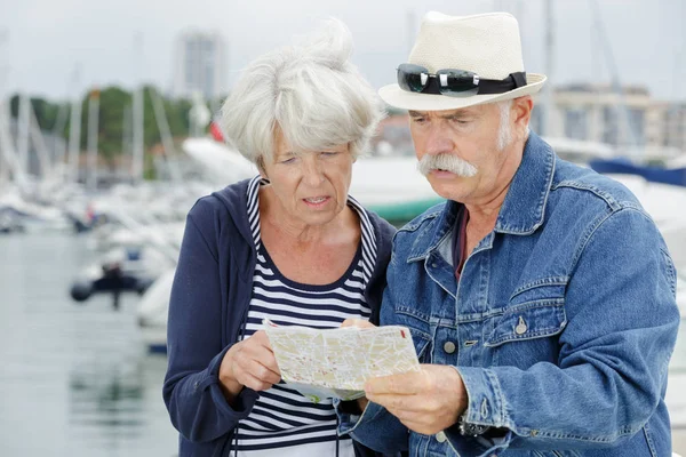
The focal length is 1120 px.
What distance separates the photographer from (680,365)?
552cm

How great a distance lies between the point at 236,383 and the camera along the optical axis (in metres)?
2.77

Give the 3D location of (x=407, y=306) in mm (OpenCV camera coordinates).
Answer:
(159, 192, 2758)

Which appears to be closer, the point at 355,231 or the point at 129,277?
the point at 355,231

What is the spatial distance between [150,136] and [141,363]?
6246 centimetres

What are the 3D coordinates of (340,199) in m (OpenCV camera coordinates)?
(-0.01, -0.08, 2.96)

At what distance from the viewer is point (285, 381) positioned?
268cm

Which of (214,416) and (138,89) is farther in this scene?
(138,89)

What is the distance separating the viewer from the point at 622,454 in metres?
2.32

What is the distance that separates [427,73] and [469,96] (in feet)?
0.49

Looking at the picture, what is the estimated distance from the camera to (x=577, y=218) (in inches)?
92.7

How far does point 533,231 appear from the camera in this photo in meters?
2.45

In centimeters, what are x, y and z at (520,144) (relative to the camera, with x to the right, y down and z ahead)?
(41, -19, 256)

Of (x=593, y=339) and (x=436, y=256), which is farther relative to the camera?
(x=436, y=256)

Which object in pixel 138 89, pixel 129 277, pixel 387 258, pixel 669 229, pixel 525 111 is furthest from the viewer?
pixel 138 89

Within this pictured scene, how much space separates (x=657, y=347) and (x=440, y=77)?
2.44ft

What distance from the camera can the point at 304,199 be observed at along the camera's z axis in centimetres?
293

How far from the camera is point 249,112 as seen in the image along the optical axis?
2881 mm

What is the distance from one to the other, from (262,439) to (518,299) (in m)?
0.88

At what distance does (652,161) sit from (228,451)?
35.9m

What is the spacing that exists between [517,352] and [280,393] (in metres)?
0.78

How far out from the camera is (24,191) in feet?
202

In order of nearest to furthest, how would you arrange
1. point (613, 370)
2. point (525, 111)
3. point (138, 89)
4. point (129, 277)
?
point (613, 370), point (525, 111), point (129, 277), point (138, 89)
